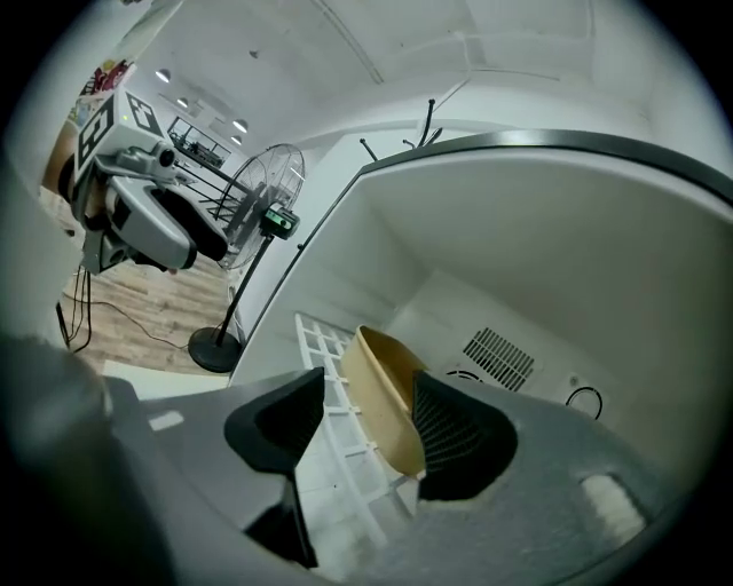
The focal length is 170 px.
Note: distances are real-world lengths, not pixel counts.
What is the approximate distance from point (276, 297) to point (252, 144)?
547.8 cm

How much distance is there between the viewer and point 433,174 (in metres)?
0.104

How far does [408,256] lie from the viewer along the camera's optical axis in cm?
26.8

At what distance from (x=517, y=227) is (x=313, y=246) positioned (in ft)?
0.652

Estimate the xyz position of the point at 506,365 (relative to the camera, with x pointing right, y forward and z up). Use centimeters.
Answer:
(17.0, 16.6, -9.4)

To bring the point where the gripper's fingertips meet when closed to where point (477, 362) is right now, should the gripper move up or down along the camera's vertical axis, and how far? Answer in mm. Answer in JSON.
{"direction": "down", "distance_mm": 44}

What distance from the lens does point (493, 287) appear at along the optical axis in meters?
0.186

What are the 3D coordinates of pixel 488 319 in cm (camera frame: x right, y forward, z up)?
(16.7, 20.7, -4.4)

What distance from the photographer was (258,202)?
2363 mm

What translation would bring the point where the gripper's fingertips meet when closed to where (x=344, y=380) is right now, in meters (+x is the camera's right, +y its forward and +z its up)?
(-0.016, 0.060, -0.042)

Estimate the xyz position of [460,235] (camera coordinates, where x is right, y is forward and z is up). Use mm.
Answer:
(87, 145, 49)

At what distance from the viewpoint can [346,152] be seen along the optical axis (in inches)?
49.65

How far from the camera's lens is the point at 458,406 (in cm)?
5.3

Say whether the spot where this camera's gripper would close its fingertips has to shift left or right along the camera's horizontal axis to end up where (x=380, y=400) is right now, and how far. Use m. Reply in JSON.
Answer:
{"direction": "right", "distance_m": 0.020}

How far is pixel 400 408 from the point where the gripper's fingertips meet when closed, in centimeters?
5.7

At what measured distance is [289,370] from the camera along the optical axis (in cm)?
26.0

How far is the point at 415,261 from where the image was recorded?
0.279 meters

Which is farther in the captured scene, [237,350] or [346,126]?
[346,126]

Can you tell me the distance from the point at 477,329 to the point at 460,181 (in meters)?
0.198

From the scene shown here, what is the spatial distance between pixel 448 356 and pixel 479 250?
156 millimetres

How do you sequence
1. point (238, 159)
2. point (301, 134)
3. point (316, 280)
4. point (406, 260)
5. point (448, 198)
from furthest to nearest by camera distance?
1. point (238, 159)
2. point (301, 134)
3. point (406, 260)
4. point (316, 280)
5. point (448, 198)

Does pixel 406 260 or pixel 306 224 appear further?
pixel 306 224

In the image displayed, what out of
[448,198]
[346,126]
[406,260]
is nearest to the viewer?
[448,198]

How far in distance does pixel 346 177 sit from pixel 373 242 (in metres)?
1.126

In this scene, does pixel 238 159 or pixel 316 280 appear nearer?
pixel 316 280

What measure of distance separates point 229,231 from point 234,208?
15.66 inches

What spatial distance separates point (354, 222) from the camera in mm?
211
